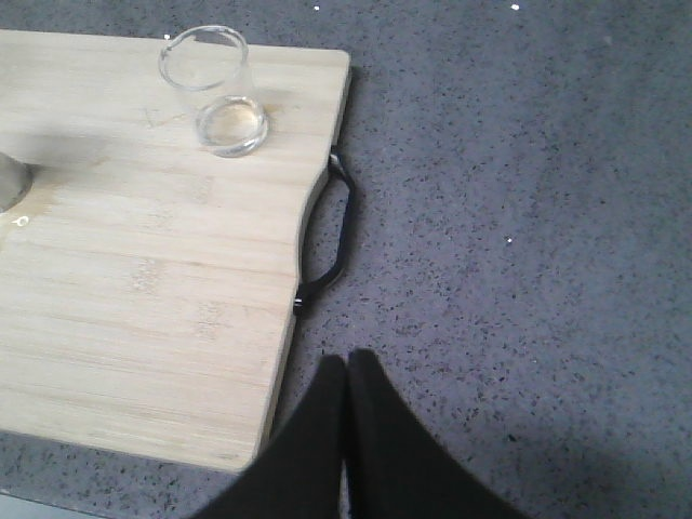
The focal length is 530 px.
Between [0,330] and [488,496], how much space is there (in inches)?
11.77

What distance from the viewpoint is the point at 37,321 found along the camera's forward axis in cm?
28.5

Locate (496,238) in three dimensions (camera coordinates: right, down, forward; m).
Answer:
(0.086, -0.006, 0.311)

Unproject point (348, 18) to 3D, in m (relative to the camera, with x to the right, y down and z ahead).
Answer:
(-0.001, -0.179, 0.414)

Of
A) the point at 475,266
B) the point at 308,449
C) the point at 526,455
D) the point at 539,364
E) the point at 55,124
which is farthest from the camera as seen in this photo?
the point at 55,124

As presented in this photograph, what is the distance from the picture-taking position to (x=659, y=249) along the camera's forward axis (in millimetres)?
300

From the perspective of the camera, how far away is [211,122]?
32.4 centimetres

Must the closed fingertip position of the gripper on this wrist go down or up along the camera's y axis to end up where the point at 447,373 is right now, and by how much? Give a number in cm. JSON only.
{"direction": "down", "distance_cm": 3.3}

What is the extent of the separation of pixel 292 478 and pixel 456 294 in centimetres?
23.4

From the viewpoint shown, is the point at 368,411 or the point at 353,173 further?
the point at 353,173

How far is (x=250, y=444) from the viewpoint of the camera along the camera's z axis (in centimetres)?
24.6

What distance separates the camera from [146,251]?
0.302 m

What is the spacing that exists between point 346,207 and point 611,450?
7.29 inches

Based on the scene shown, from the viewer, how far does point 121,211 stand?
0.317 meters

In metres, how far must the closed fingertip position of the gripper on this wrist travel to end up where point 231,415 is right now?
0.154

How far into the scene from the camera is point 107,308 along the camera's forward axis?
11.25 inches

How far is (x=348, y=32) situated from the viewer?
0.407 m

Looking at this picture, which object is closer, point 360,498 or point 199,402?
point 360,498

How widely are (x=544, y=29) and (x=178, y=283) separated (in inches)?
12.41

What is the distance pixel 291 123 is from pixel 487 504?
30.5 centimetres

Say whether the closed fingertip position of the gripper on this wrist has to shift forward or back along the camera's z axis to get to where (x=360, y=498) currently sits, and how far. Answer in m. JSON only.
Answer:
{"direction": "back", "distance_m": 0.028}

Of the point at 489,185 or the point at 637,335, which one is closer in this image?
the point at 637,335

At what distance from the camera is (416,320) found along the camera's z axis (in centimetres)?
28.9

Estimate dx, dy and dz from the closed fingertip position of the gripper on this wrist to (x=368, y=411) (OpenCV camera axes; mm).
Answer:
(2, -5, -29)

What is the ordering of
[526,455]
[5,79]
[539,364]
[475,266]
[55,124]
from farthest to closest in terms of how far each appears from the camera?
[5,79], [55,124], [475,266], [539,364], [526,455]

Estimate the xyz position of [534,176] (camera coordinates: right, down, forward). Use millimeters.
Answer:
(115, -44, 330)
